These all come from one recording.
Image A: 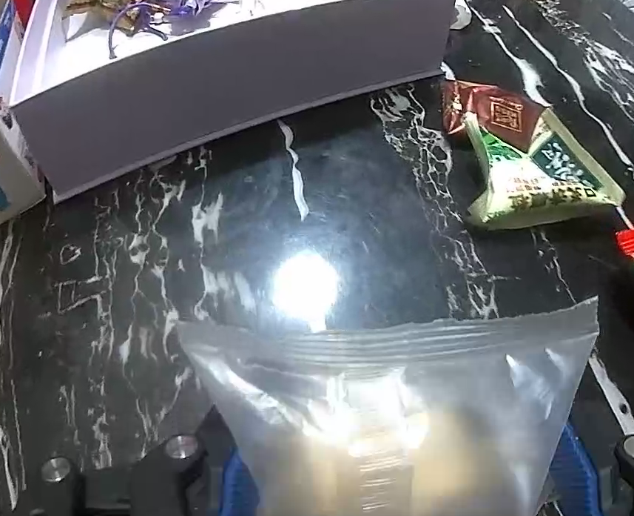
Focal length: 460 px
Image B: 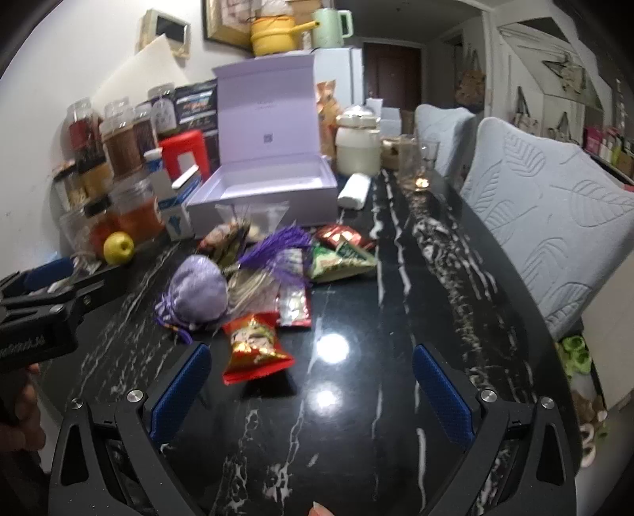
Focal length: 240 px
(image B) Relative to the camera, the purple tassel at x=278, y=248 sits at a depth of 228 mm.
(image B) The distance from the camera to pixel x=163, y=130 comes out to 345 mm.
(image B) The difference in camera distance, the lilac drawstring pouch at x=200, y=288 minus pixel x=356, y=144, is -238 mm.
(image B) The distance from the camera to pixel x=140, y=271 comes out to 294 mm.
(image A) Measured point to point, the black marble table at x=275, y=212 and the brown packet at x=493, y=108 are 119 mm apart.
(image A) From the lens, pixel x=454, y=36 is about 266 mm away.
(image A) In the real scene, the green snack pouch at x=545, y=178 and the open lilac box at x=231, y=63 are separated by 145 mm, point to point.
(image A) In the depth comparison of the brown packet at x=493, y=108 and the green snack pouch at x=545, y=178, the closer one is the green snack pouch.
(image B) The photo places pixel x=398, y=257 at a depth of 286 mm.
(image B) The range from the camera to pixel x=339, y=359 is 187 mm.
